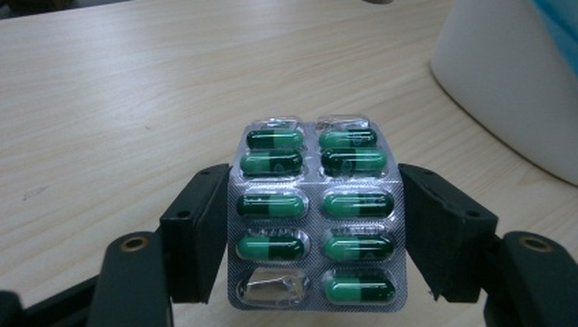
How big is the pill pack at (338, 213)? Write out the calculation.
True size ≈ 5.4 cm
Endpoints: (228, 213), (402, 213)
Size in pixels = 402 - 228 = 174 px
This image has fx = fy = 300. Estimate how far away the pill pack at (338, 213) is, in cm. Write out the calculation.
Depth = focal length × true size / size in pixels = 300 × 5.4 / 174 = 9.3 cm
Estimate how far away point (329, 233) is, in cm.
8.9
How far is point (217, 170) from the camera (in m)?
0.10
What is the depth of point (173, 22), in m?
0.28
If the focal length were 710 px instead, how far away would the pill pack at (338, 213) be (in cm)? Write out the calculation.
Depth = focal length × true size / size in pixels = 710 × 5.4 / 174 = 22.0 cm
